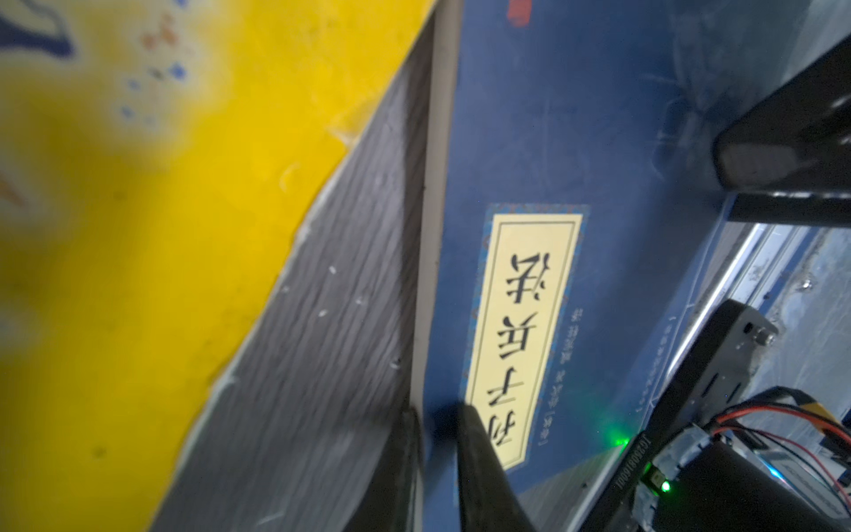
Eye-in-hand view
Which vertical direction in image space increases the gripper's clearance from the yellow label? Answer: down
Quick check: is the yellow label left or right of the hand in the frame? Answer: right
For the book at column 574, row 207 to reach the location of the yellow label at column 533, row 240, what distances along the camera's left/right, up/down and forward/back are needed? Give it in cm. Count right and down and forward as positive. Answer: -1.2, +0.9, -0.2
